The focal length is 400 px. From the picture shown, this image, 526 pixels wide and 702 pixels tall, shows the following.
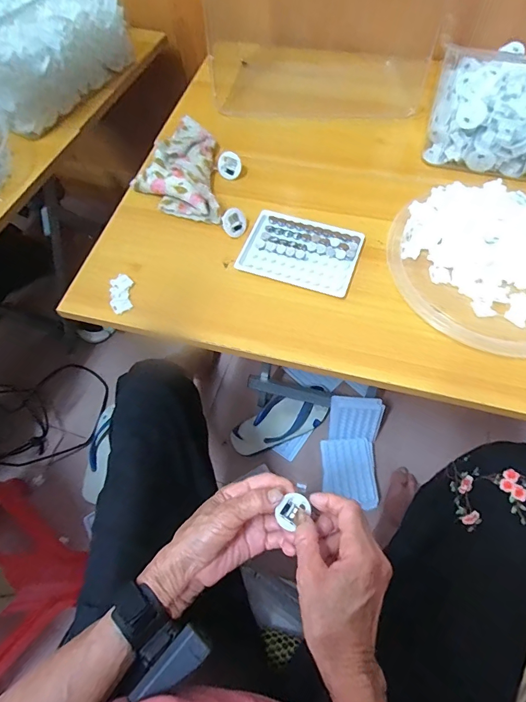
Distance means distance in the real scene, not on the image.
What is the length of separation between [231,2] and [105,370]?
0.70 meters

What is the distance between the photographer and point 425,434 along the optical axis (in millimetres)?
850

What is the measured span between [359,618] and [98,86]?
0.73 meters

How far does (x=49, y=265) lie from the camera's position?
0.82 meters

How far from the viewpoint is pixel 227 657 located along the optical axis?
41.6cm

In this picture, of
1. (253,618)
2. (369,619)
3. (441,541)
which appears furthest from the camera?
(253,618)

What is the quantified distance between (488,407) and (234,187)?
401 mm

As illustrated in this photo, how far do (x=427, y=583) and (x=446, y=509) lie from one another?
0.241 feet

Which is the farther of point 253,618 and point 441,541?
point 253,618

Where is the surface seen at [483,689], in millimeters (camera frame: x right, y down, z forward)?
(184, 281, 330)

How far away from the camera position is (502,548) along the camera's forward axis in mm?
364

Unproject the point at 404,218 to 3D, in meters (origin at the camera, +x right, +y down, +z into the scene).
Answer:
(0.161, -0.151, 0.456)

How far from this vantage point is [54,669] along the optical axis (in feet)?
1.00

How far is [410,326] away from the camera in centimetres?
41.5

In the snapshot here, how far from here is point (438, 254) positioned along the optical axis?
44.9 cm

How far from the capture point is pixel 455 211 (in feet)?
1.49

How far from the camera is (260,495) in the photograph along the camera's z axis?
0.36 metres

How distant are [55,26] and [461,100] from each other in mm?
516

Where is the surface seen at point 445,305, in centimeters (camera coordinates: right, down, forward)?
(19.4, -4.8, 42.3)

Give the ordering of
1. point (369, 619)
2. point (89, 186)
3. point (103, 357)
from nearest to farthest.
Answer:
point (369, 619) → point (103, 357) → point (89, 186)

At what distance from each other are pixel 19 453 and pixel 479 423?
35.83 inches

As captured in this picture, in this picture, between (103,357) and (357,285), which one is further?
(103,357)

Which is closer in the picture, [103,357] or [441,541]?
[441,541]
